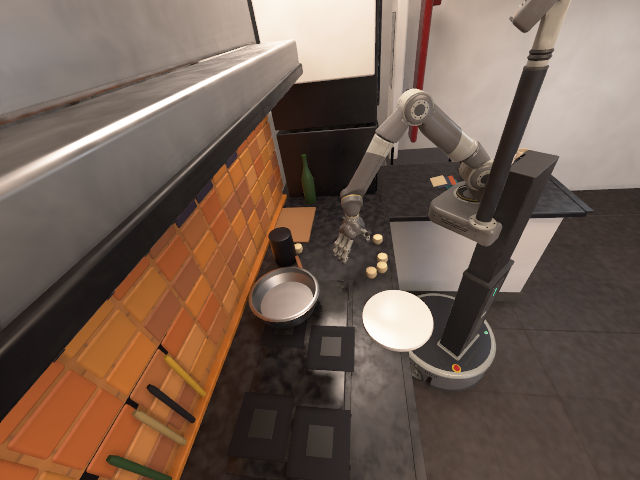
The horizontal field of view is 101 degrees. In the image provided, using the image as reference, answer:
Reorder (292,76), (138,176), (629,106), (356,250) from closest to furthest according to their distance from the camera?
(138,176) → (292,76) → (356,250) → (629,106)

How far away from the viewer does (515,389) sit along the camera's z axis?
164.4 centimetres

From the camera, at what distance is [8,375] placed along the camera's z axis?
132 mm

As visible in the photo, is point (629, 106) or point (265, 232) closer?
point (265, 232)

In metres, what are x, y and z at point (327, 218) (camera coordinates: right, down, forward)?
(0.048, -0.138, 1.703)

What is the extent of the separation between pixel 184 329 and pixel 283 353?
0.375m

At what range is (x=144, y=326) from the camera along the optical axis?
2.309 feet

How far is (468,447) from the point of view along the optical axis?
4.790 feet

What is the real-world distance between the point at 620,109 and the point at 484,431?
3210mm

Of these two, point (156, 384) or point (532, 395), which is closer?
point (156, 384)

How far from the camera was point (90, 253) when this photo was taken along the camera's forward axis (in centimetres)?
18.0

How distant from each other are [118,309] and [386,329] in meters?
0.873

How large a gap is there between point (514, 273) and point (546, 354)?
55.4 centimetres

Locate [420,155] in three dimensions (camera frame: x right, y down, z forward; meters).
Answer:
(0.957, -0.805, 2.529)

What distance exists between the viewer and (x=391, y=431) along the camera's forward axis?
816mm

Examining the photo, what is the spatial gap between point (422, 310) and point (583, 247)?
2423mm

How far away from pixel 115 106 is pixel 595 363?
2.608 m

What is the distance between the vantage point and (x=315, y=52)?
131.2cm

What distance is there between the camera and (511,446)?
144.3 cm

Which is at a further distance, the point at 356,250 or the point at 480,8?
the point at 480,8

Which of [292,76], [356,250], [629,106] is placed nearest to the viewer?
[292,76]

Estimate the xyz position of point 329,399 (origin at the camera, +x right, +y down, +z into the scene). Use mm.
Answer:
(32, 534, 889)

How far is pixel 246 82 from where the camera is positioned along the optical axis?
43.9 centimetres
